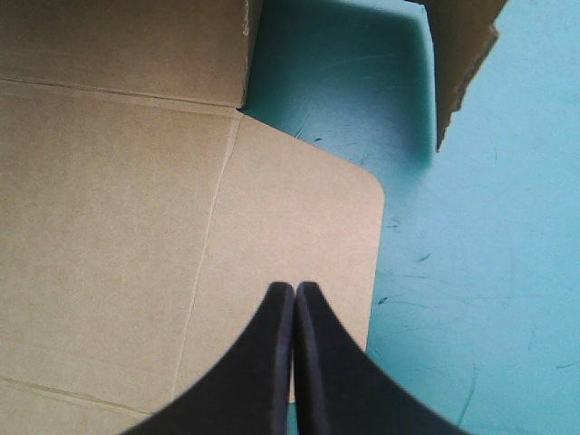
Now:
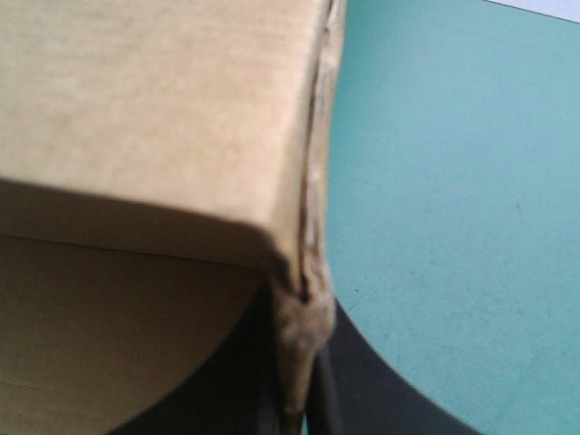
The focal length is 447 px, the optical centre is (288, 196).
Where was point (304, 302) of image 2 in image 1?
on the gripper
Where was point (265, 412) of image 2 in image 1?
on the gripper
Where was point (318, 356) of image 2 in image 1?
on the gripper
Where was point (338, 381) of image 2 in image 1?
on the gripper
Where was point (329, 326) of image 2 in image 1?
on the gripper
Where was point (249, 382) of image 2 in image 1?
on the gripper
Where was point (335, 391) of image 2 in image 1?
on the gripper
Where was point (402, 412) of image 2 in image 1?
on the gripper
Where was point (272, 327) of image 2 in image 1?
on the gripper
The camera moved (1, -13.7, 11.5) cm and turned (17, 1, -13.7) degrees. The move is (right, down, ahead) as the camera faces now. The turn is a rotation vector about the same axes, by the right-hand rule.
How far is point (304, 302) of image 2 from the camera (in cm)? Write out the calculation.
In image 1: it moves with the camera, so can't triangulate
Depth ~ 10.4 cm
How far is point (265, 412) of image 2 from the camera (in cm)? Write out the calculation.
In image 1: it moves with the camera, so can't triangulate
Depth ~ 6.4 cm
